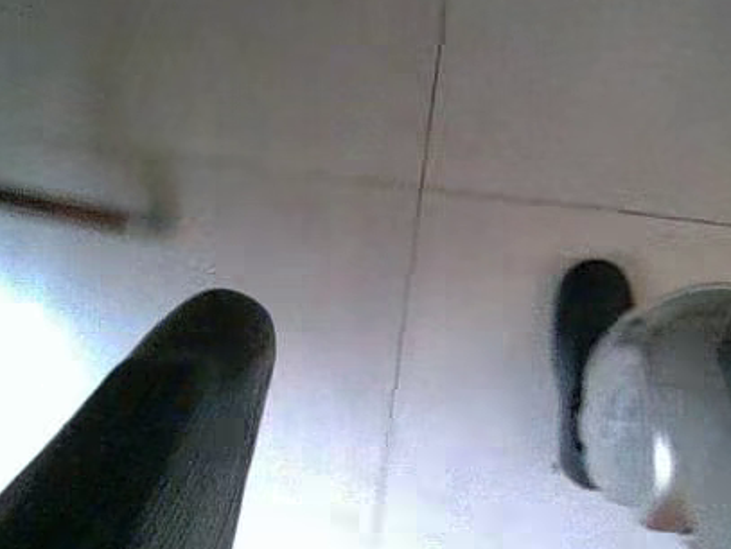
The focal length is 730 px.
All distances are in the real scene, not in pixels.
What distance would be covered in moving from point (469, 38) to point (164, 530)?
2.093ft

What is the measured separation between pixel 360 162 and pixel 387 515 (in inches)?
12.99

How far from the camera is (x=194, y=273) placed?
72.7 centimetres

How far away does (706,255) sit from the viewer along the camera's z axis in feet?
1.946

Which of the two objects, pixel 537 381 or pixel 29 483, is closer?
pixel 29 483

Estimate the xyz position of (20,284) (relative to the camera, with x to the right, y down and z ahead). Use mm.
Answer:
(-351, 11, 794)

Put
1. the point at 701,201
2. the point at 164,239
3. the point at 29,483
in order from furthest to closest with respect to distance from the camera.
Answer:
the point at 164,239 > the point at 701,201 > the point at 29,483

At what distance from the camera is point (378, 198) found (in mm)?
675

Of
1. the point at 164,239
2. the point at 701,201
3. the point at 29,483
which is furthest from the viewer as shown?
the point at 164,239

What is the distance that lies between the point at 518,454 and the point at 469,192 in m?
0.241

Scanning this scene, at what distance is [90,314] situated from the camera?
763 mm

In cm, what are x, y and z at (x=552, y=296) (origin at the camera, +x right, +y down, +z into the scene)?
(16.5, 1.9, 63.4)

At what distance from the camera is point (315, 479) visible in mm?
700

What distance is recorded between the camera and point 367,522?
2.252ft

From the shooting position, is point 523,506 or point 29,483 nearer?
point 29,483

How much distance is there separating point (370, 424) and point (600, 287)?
246 mm

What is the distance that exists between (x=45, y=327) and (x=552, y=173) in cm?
52.6

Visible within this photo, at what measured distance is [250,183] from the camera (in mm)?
711

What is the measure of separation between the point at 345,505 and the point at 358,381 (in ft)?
0.393

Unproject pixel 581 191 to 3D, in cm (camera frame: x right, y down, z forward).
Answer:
(18.8, -7.3, 62.4)

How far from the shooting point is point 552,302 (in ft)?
2.080

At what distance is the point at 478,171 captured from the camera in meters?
0.649
